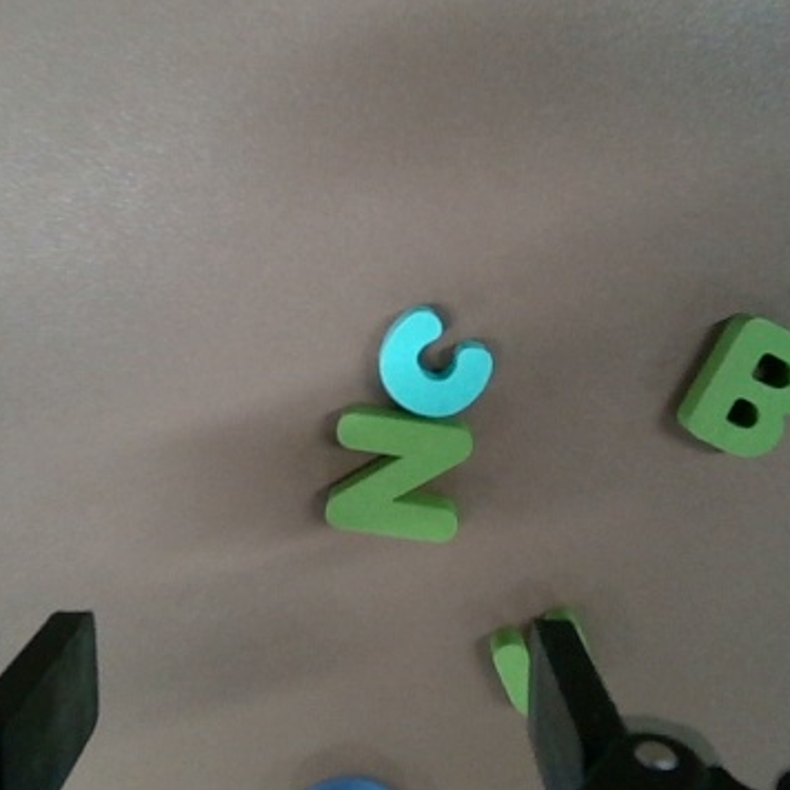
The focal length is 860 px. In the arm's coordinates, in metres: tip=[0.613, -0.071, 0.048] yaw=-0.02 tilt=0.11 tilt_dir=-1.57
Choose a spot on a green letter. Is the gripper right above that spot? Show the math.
Green letter: pixel (376, 500)
Going straight down, the gripper lands at: (324, 551)
Error right in the picture ≈ 0.013 m
Error up in the picture ≈ 0.016 m
Picture right, in the arm's axes = (cos(yaw), sin(yaw)) = (cos(-0.02), sin(-0.02)) = (1.000, -0.020)
Picture up, in the arm's axes = (-sin(yaw), cos(yaw)) = (0.020, 1.000)
Move = error right · picture right + error up · picture up = 0.013 · (1.000, -0.020) + 0.016 · (0.020, 1.000) = (0.013, 0.016) m
New position = tip + move = (0.613, -0.071) + (0.013, 0.016) = (0.626, -0.055) m
Length of the move = √(0.013² + 0.016²) = 0.021 m
Lined up (within 0.02 m)? 0.021 ≥ 0.02, so no
